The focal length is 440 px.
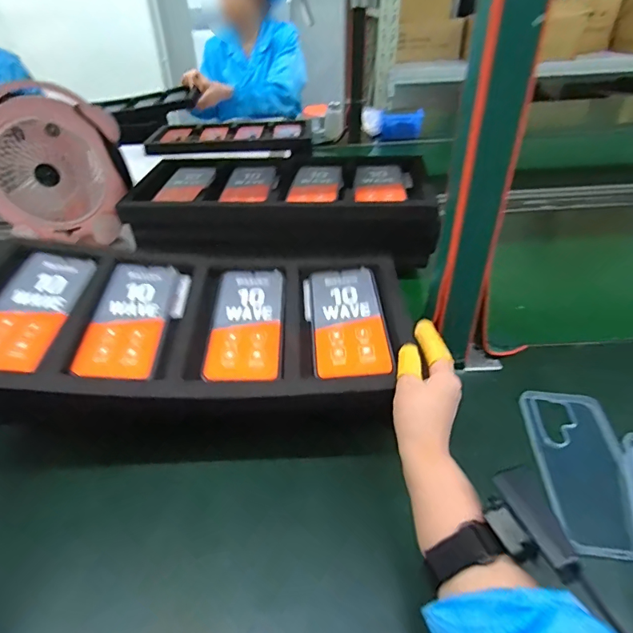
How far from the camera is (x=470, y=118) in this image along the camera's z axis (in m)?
0.390

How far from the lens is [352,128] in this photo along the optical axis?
4.254 ft

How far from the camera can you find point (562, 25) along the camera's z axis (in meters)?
2.063

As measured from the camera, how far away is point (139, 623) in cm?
37.5

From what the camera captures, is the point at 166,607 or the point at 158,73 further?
the point at 158,73

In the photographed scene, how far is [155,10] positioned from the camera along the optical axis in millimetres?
2108

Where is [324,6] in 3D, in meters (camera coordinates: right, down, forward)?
(0.038, -1.524, 2.124)

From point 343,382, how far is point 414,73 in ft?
6.490

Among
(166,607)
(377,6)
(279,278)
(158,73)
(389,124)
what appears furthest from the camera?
(158,73)

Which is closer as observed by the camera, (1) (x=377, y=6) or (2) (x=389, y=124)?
(2) (x=389, y=124)

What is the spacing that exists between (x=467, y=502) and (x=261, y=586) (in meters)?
0.191

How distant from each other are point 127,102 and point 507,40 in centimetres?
148.3

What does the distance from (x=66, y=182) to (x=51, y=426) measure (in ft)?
1.575

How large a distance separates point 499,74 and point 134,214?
0.536m

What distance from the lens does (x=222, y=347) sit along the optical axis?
0.465 m

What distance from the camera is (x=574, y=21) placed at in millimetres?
2048

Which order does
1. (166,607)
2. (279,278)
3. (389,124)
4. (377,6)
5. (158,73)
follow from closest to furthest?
(166,607) < (279,278) < (389,124) < (377,6) < (158,73)

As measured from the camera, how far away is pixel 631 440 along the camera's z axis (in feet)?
1.550

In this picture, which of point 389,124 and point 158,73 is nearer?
point 389,124

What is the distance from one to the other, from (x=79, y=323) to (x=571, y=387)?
0.564 m

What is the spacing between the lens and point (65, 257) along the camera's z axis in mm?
525

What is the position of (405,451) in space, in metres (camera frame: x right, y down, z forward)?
(0.074, 0.113, 0.384)

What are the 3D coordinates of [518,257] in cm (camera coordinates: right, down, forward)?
(38.9, -11.5, 87.6)
